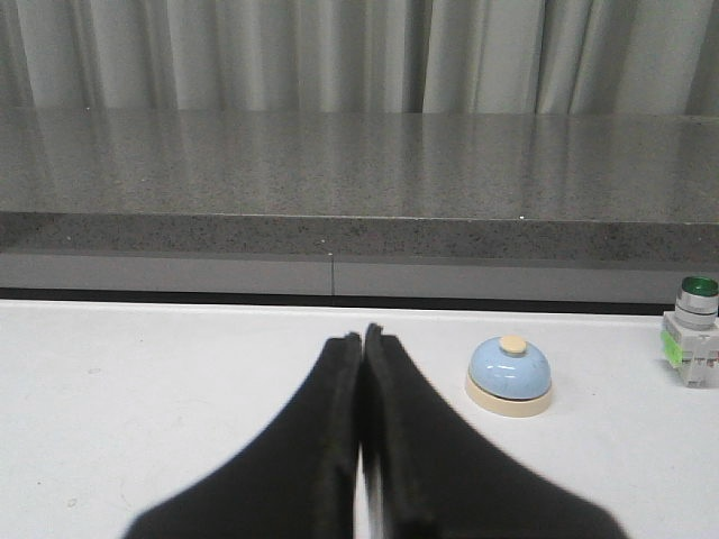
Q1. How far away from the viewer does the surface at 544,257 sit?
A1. 50.6cm.

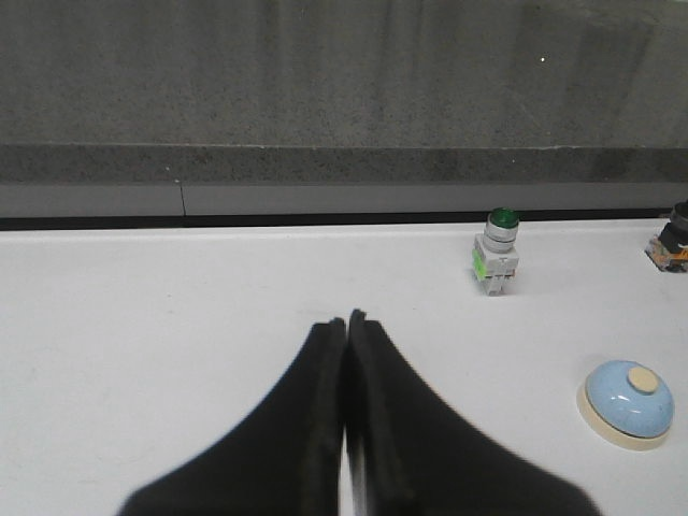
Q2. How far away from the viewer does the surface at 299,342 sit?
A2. 43.1cm.

